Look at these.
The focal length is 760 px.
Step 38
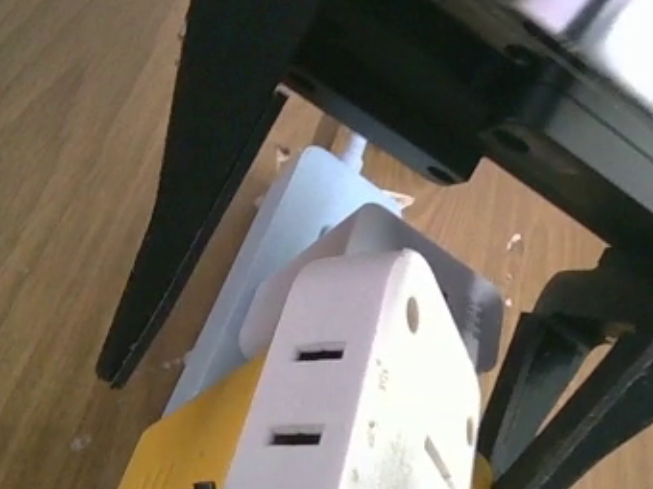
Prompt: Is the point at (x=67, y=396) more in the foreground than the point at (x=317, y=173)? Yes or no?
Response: Yes.

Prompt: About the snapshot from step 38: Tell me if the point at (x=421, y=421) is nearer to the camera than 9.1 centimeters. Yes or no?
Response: No.

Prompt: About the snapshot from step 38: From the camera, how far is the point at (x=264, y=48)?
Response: Roughly 12.1 centimeters.

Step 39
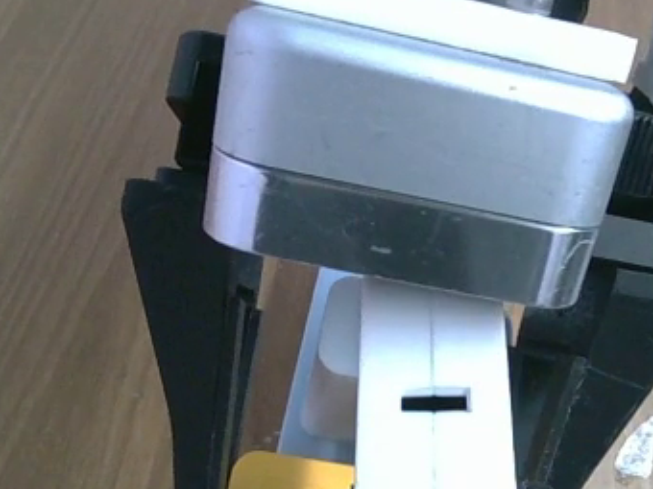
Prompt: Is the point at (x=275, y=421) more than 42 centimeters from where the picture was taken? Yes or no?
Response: No.

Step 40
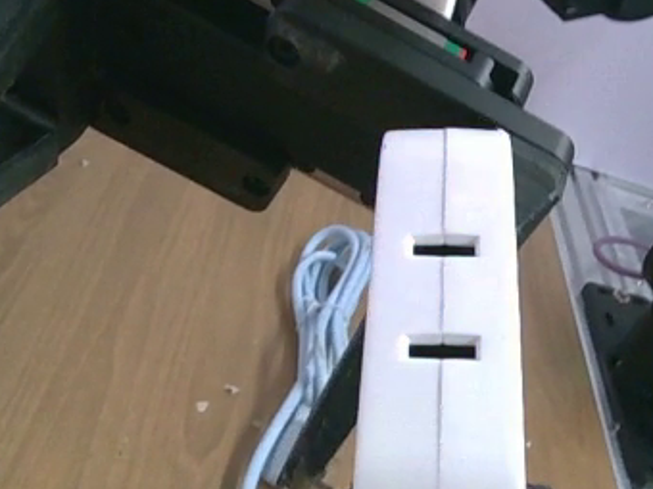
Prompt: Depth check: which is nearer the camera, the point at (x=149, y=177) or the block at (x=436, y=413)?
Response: The block at (x=436, y=413).

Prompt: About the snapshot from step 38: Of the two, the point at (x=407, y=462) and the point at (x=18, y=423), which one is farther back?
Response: The point at (x=18, y=423).

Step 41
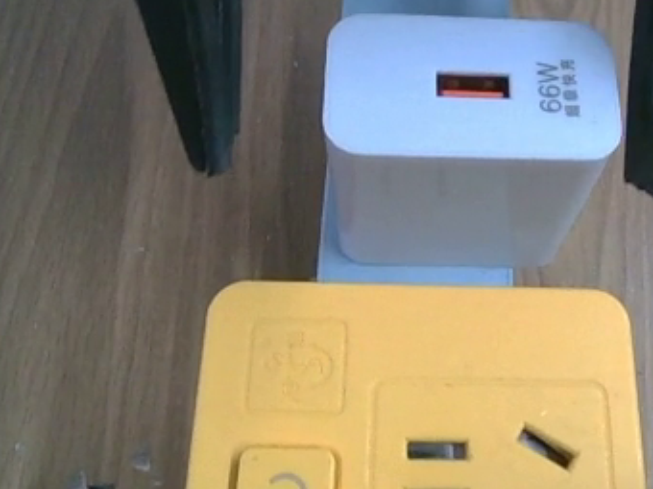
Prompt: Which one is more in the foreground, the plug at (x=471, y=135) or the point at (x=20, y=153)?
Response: The plug at (x=471, y=135).

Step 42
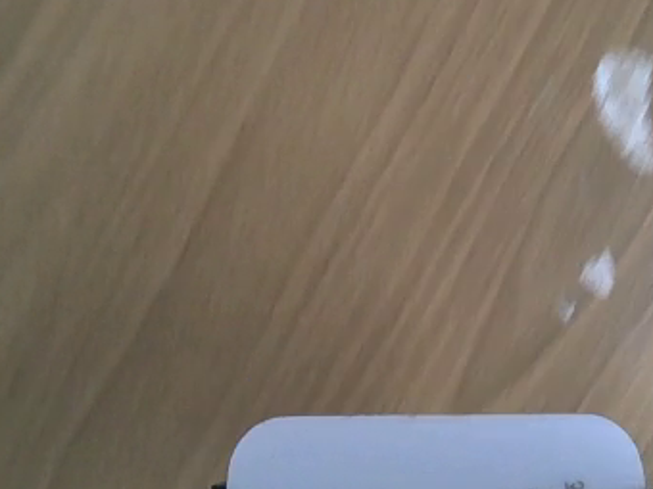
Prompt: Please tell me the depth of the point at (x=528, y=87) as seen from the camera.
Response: Roughly 17.0 centimeters.

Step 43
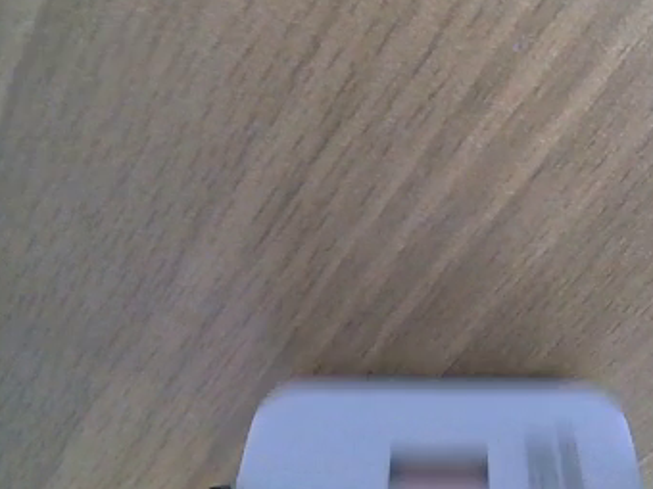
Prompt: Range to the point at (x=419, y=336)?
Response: Roughly 10.5 centimeters.

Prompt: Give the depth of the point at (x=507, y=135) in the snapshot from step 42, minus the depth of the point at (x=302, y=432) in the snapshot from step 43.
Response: 7.6 centimeters.

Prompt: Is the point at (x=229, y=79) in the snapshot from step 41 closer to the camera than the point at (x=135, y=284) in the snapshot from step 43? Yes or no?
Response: No.

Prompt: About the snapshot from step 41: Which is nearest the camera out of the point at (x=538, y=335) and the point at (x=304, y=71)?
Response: The point at (x=538, y=335).

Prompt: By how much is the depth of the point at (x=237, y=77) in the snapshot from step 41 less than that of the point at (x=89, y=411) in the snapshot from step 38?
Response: 6.6 centimeters.

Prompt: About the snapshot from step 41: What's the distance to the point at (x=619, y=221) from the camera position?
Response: Roughly 19.7 centimeters.

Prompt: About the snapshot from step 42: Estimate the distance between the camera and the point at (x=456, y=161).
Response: Roughly 17.4 centimeters.

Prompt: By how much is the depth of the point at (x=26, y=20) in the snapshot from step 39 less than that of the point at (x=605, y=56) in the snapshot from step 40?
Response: 36.7 centimeters.

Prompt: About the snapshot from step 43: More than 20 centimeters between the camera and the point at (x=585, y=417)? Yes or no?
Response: No.

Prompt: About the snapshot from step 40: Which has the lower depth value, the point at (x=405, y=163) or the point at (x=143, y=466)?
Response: The point at (x=405, y=163).

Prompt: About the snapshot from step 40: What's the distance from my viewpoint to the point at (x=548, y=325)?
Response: Roughly 57.8 centimeters.

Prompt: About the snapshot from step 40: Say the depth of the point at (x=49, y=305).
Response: Roughly 46.0 centimeters.

